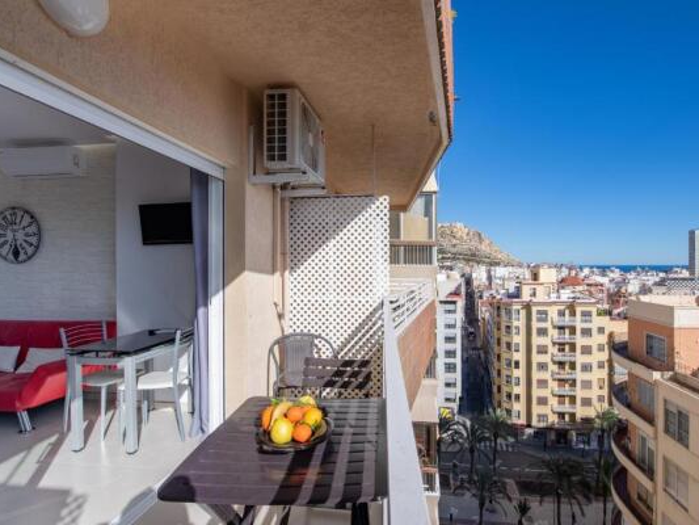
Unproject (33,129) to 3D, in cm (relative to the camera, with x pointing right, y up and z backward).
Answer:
(-322, 136, -438)

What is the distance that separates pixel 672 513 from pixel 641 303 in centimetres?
630

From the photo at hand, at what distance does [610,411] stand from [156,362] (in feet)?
101

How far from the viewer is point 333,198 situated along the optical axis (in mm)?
4832

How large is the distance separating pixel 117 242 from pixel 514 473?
24622 millimetres

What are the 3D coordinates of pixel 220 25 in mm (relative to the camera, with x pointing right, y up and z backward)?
(-817, 1519, -2666)

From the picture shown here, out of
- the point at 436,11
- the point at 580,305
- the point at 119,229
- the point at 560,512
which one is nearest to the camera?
the point at 436,11

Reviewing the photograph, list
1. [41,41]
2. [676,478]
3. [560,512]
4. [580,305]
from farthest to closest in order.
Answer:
1. [580,305]
2. [560,512]
3. [676,478]
4. [41,41]

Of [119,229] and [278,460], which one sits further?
[119,229]

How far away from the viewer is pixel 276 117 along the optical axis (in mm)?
3650

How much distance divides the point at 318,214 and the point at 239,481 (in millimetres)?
3556

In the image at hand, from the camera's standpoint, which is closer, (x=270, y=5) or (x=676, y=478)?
(x=270, y=5)

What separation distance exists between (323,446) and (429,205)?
1428cm

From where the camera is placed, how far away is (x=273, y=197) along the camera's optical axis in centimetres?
437

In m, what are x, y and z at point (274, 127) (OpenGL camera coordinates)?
(-0.66, 1.20, -3.68)

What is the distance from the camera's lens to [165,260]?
470 centimetres

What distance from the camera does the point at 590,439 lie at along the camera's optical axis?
28463mm

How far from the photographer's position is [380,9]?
2.45 m

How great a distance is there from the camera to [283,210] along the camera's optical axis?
4.73 m

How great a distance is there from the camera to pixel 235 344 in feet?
11.8

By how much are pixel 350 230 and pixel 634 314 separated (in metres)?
13.2

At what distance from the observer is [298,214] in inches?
191
